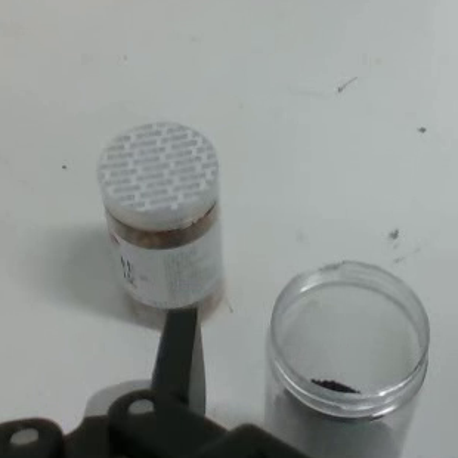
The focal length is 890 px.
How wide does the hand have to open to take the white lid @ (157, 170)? 6.1 centimeters
